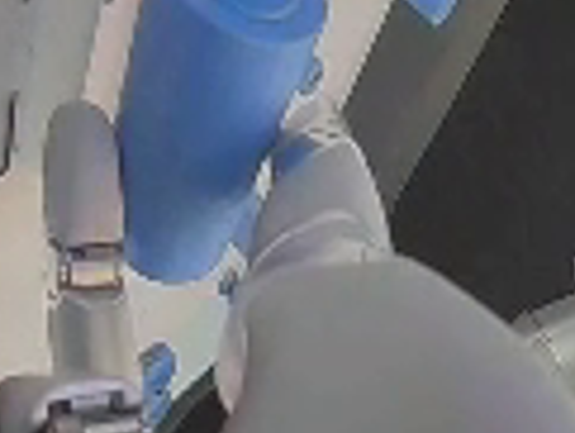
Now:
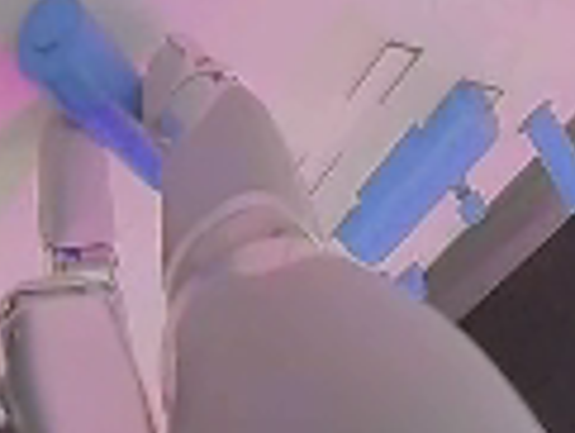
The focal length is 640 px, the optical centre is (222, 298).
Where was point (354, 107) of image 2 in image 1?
out of view
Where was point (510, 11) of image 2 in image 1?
out of view
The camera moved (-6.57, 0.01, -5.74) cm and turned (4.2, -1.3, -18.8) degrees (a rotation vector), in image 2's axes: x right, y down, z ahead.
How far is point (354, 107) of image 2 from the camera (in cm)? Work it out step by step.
Match in image 1: out of view, so can't triangulate
Depth ≈ 17.3 cm
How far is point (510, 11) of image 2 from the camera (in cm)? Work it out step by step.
Match in image 1: out of view, so can't triangulate
Depth ≈ 20.2 cm
